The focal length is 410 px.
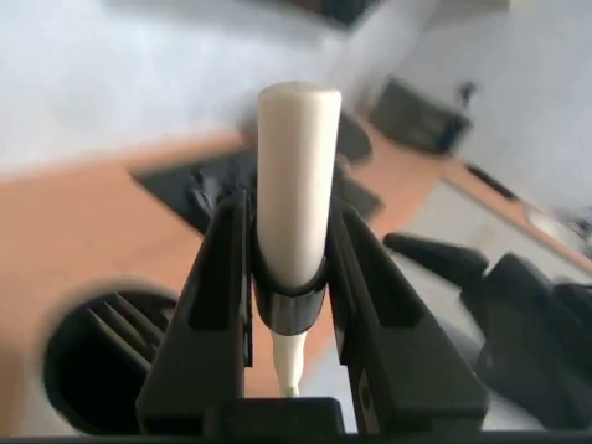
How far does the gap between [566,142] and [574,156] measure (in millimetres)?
73

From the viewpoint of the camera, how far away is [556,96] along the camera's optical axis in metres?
1.837

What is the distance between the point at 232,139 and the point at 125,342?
0.942 meters

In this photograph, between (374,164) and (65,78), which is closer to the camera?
(65,78)

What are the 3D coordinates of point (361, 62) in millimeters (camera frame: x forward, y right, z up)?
(1637, 256, 633)

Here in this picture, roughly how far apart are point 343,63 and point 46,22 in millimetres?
1110

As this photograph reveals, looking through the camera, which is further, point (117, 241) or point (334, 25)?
point (334, 25)

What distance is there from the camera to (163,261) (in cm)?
69.5

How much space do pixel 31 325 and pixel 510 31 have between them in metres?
2.073

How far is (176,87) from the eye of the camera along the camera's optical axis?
88.9 cm

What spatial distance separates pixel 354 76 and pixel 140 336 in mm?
1556

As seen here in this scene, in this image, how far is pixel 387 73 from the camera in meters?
1.992

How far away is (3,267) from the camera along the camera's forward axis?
517mm

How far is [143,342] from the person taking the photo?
1.022ft

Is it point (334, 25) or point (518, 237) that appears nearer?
point (334, 25)

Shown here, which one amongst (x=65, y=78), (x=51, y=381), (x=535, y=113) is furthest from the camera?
(x=535, y=113)

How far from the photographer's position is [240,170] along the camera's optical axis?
3.457ft

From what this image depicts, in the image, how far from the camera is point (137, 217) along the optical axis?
754mm

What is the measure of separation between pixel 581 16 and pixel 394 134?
2.691 ft

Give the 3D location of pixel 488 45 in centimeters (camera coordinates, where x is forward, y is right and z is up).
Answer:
(188.4, 85.0, 78.8)

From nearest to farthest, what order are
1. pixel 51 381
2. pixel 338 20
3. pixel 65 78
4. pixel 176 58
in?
pixel 51 381 → pixel 65 78 → pixel 176 58 → pixel 338 20

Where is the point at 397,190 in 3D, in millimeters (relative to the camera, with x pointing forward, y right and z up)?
(1421, 342, 109)

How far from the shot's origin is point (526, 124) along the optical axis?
75.45 inches
